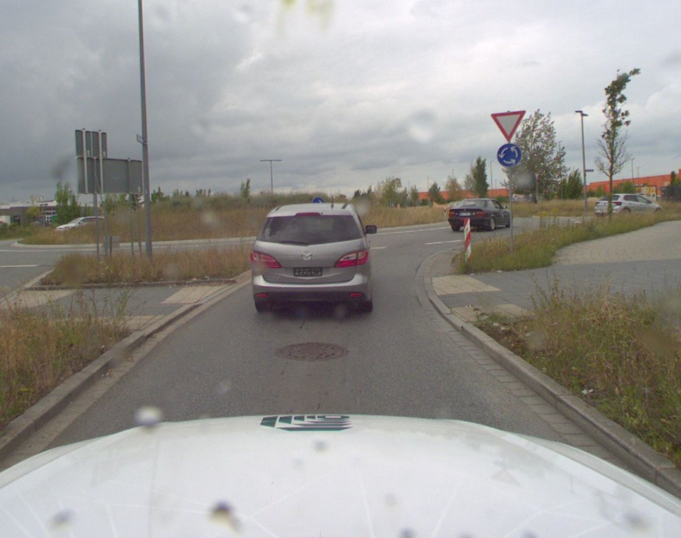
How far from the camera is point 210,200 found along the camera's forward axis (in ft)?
99.9

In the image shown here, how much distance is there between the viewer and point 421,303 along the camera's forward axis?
857cm

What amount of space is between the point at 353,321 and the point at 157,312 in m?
2.92

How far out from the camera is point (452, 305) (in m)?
8.15

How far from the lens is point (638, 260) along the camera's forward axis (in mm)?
11797

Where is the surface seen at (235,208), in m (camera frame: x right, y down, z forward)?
(-5.67, -3.19, 28.44)

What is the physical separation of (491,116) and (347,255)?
8.24 metres

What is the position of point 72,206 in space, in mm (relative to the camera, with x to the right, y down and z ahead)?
(-31065, -7009, 60000)

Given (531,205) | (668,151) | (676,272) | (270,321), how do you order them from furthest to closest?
(531,205), (668,151), (676,272), (270,321)

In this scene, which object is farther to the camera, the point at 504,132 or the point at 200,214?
the point at 200,214

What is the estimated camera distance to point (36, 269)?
15.2 m

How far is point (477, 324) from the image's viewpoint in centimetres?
668

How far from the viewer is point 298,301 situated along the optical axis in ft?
23.9

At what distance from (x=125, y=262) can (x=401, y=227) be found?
53.9 feet

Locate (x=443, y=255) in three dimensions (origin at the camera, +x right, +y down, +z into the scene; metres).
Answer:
(2.68, -0.39, 14.75)

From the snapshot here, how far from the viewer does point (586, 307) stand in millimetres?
6101

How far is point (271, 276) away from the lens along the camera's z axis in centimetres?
732

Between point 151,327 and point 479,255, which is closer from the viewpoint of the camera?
point 151,327

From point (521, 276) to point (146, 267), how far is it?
774cm

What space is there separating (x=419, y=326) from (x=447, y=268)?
5.55m

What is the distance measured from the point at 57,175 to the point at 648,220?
60330 millimetres

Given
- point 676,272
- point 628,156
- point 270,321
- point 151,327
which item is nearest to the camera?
point 151,327

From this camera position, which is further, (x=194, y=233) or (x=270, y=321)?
(x=194, y=233)
